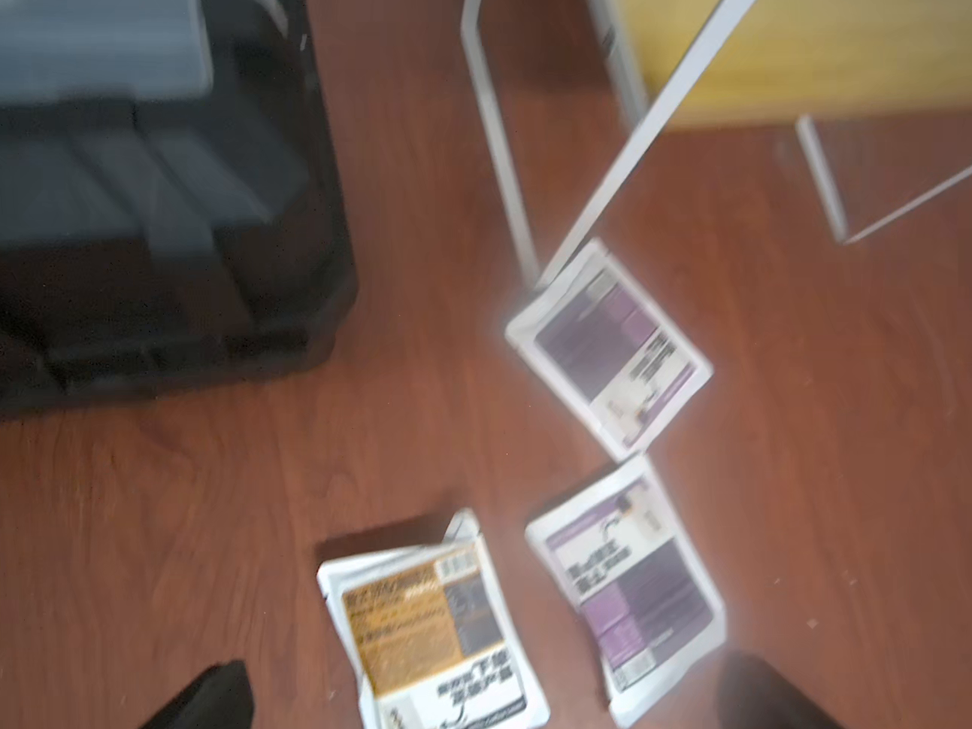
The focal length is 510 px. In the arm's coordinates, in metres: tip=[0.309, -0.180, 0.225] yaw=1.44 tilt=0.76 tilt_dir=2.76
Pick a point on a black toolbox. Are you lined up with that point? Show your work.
Black toolbox: pixel (86, 250)
Spot straight below the gripper: (409, 582)
Error right in the picture ≈ -0.104 m
Error up in the picture ≈ 0.096 m
Picture right, in the arm's axes = (cos(yaw), sin(yaw)) = (cos(1.44), sin(1.44)) = (0.130, 0.991)
Picture up, in the arm's axes = (-sin(yaw), cos(yaw)) = (-0.991, 0.130)
Move = error right × picture right + error up × picture up = -0.104 × (0.130, 0.991) + 0.096 × (-0.991, 0.130) = (-0.109, -0.091) m
Goal = tip + move = (0.309, -0.180) + (-0.109, -0.091) = (0.200, -0.271) m
Distance to move = √((-0.109)² + (-0.091)²) = 0.142 m
Lined up (within 0.02 m)? 0.142 ≥ 0.02, so no
